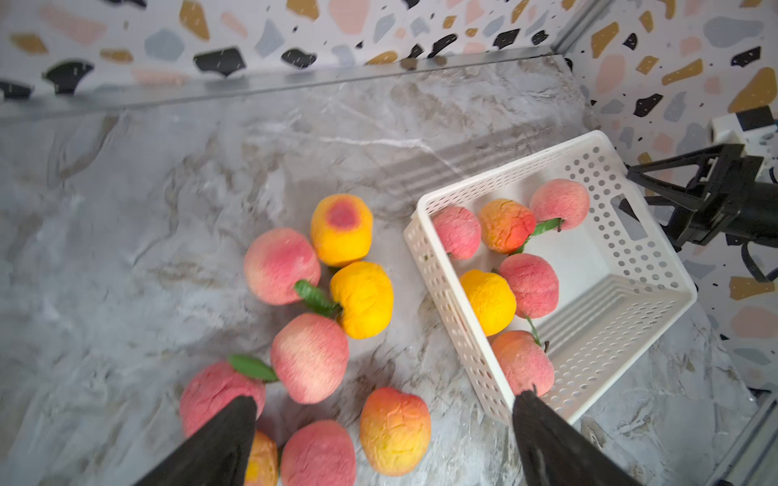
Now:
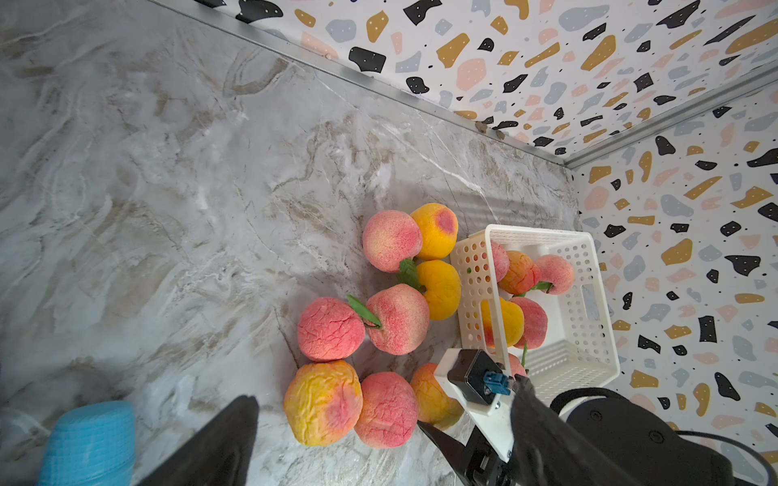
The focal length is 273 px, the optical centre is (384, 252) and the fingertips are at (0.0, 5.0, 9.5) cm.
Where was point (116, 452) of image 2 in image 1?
out of view
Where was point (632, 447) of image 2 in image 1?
out of view
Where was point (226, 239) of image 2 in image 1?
[89, 340]
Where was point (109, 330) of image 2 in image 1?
out of view
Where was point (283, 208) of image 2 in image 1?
[151, 279]
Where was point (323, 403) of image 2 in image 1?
out of view
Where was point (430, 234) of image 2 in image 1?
[326, 240]
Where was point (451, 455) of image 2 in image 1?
out of view
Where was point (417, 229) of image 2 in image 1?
[297, 243]
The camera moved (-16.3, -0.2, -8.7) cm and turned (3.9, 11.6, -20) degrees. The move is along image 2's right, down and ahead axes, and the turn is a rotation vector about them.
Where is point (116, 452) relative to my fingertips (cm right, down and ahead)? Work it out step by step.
In image 1: out of view, so can't triangulate
Estimated depth ≈ 17.9 cm
Right of the camera ≈ -17.6 cm
Down from the camera ≈ 12.3 cm
Offset = (right, down, depth) − fingertips = (-17.6, 12.3, 17.9) − (0.0, 5.0, 9.5) = (-17.6, 7.3, 8.4) cm
Would the fingertips close on that exact spot? no
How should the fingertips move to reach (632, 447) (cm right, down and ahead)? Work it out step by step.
In image 1: out of view, so can't triangulate
Estimated depth ≈ 15.5 cm
Right of the camera ≈ 14.2 cm
Down from the camera ≈ 10.4 cm
Offset = (right, down, depth) − fingertips = (14.2, 10.4, 15.5) − (0.0, 5.0, 9.5) = (14.2, 5.4, 6.0) cm
Would the fingertips close on that exact spot? no
